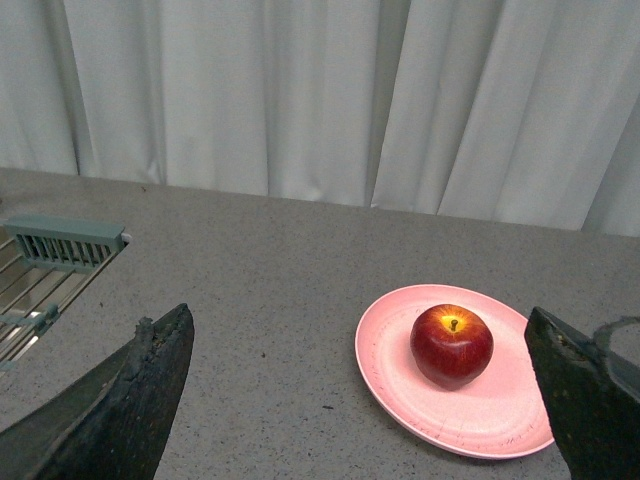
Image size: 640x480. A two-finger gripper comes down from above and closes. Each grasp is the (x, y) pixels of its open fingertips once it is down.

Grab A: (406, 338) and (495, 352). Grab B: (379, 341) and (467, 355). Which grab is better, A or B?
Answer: A

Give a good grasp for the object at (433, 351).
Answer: [[407, 331], [494, 362]]

